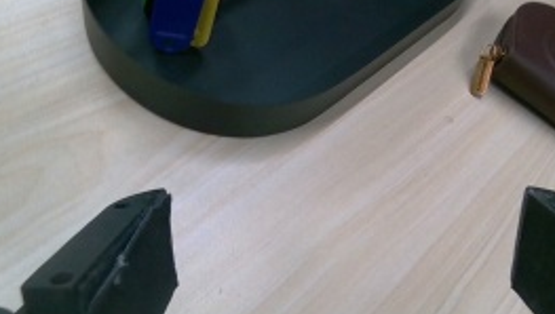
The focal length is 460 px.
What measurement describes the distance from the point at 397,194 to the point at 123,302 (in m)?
0.189

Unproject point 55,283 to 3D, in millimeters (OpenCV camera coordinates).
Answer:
(-31, 18, 65)

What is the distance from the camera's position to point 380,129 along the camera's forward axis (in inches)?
10.25

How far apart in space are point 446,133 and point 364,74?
0.065 meters

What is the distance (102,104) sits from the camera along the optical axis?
0.736ft

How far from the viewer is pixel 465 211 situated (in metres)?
0.247

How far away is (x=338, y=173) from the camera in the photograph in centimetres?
23.8

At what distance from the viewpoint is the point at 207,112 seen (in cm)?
21.5

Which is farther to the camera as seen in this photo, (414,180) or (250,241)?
(414,180)

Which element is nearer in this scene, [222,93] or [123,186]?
[123,186]

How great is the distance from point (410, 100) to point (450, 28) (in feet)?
0.265

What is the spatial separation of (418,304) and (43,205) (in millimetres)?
175

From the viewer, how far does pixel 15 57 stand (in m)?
0.225

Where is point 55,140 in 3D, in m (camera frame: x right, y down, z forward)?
(-0.099, -0.007, 0.210)

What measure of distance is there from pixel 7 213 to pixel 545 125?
311 millimetres

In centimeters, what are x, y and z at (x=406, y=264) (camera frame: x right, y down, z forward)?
(6.4, 5.4, 22.3)

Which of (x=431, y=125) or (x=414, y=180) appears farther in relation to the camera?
(x=431, y=125)

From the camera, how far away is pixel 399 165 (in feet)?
0.824

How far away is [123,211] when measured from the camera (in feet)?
0.287

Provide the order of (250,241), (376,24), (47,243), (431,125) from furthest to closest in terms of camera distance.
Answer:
(376,24), (431,125), (250,241), (47,243)

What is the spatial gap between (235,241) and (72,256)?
0.451ft

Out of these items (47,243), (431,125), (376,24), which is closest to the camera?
(47,243)

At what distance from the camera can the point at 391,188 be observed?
242 millimetres
